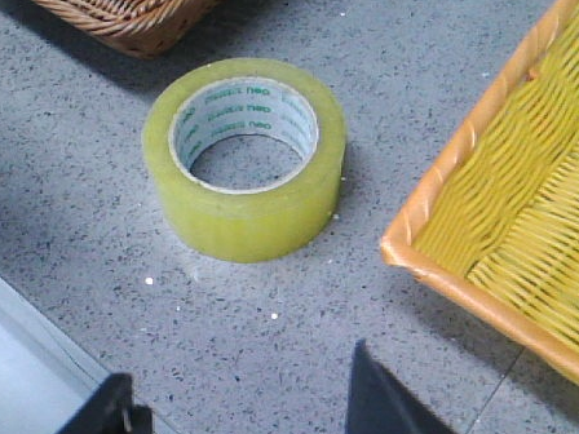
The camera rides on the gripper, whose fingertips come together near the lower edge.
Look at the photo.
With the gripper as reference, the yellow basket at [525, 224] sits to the right.
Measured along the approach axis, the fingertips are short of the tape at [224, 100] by twenty-eight centimetres.
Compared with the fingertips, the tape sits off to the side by one centimetre to the left.
